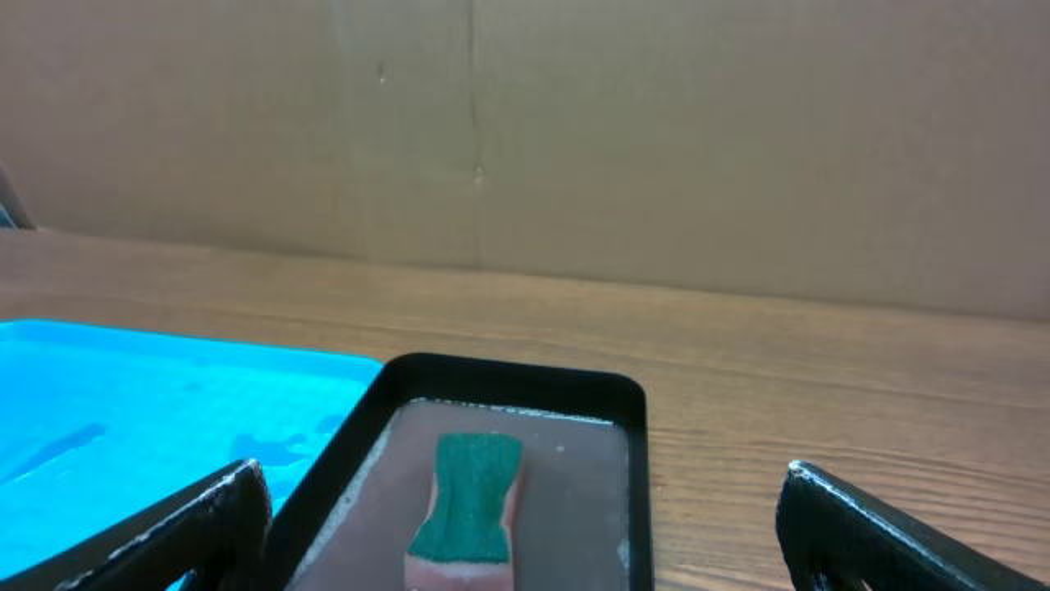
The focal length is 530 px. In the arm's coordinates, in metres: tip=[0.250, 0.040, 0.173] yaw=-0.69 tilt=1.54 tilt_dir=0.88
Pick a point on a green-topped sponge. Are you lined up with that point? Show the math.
Green-topped sponge: at (468, 503)
Where the gripper would land if it went straight down: below the picture
Gap right in the picture ~ -0.026 m
Gap up in the picture ~ 0.139 m
Picture right, in the arm's axes = (cos(yaw), sin(yaw)) = (cos(-0.69), sin(-0.69)) = (0.771, -0.637)
Picture up, in the arm's axes = (-sin(yaw), cos(yaw)) = (0.637, 0.771)
Move = gap right * picture right + gap up * picture up = -0.026 * (0.771, -0.637) + 0.139 * (0.637, 0.771) = (0.068, 0.124) m
Target = tip + move = (0.250, 0.040) + (0.068, 0.124) = (0.318, 0.164) m
Length of the move = sqrt(0.068**2 + 0.124**2) = 0.141 m
Lined up (within 0.02 m)? 0.141 >= 0.02, so no
